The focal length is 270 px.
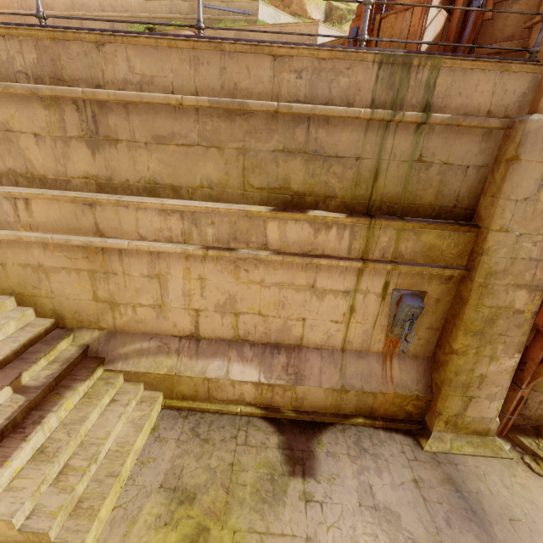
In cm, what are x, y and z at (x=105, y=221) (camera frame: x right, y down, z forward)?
(-267, -80, 438)

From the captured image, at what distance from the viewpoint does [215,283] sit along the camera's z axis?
4715mm

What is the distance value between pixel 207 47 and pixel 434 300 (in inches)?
202

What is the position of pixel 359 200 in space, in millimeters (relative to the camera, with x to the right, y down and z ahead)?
(1381, -1114, 4270)

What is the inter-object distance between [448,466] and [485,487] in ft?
1.69

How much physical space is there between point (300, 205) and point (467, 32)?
12.1ft

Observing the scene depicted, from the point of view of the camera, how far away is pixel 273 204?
435 cm

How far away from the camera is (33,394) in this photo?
4031 mm

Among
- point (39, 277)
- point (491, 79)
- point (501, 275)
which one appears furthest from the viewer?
point (39, 277)

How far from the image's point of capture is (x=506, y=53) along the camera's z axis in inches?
164

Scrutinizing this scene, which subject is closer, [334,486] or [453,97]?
[453,97]

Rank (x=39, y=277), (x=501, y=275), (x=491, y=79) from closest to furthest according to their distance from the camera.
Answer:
(x=491, y=79) < (x=501, y=275) < (x=39, y=277)

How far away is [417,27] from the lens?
4000 millimetres

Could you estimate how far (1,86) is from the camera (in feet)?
12.4

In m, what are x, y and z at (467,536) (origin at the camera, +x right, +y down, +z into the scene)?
(2.66, 3.61, 3.70)

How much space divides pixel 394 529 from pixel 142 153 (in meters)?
6.47

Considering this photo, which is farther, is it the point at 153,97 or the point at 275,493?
the point at 275,493

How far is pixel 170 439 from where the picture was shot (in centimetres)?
464

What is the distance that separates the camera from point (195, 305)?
16.1ft

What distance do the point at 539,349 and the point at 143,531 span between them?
645 centimetres

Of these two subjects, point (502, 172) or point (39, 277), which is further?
point (39, 277)

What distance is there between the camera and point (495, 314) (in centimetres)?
423

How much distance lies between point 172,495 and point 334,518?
2.32 m
